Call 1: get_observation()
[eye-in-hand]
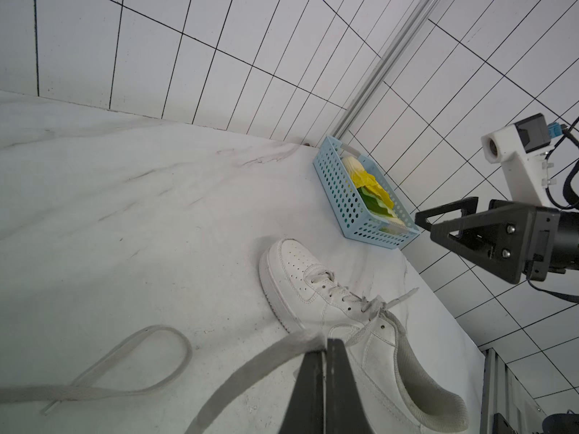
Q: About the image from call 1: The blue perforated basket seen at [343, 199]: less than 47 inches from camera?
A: Yep
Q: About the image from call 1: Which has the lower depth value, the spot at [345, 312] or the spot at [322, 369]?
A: The spot at [322, 369]
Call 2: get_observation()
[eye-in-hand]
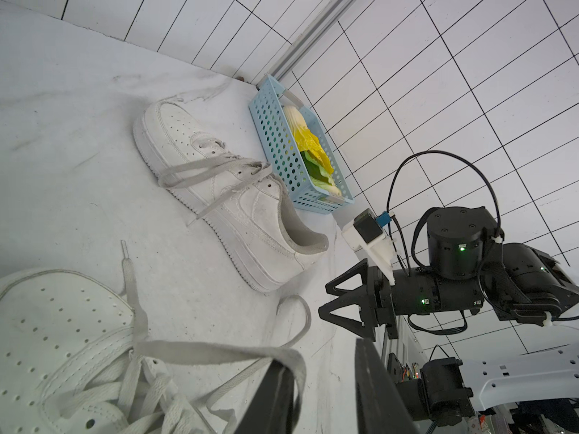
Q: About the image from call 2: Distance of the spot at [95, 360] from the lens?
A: 6.2 inches
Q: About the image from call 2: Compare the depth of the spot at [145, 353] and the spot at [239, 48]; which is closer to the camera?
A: The spot at [145, 353]
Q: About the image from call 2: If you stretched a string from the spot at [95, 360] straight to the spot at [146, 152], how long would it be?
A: 8.4 inches
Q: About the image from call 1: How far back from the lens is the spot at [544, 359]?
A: 19.6 inches
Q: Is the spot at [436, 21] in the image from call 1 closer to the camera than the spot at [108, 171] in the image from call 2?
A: Nope
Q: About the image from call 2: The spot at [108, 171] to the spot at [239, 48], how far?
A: 15.8 inches
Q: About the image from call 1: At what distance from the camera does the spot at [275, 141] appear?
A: 24.9 inches
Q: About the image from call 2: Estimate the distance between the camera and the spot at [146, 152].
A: 11.8 inches
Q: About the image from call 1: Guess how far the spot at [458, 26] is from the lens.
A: 21.6 inches
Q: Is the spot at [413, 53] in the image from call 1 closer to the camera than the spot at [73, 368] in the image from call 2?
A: Nope
